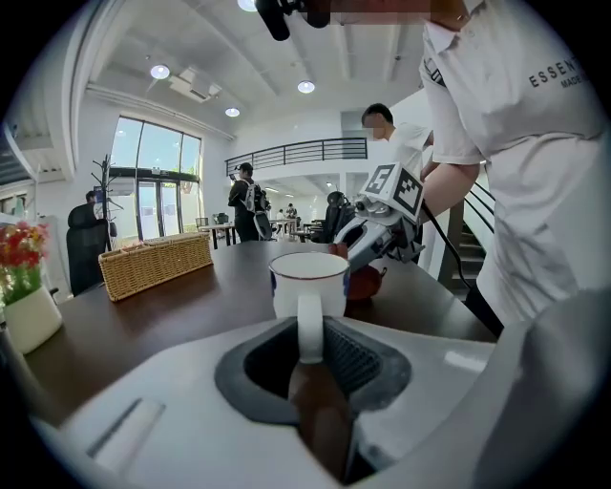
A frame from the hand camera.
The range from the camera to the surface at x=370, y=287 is 0.21 metres.
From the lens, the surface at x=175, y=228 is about 4.06 metres away.
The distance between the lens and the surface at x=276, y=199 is 5.97 metres.
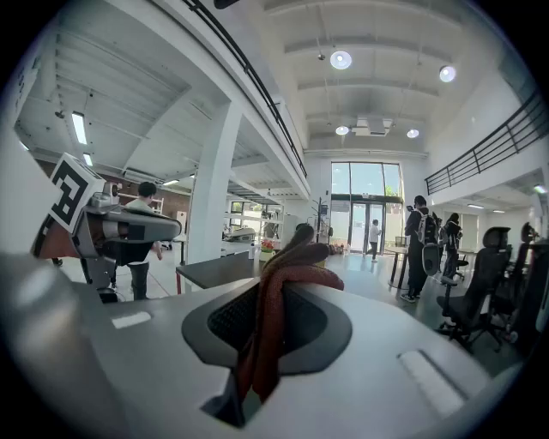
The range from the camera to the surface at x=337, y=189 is 5.64 metres.
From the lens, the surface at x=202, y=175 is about 1.11 metres away.
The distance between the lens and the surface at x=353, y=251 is 5.09 metres.
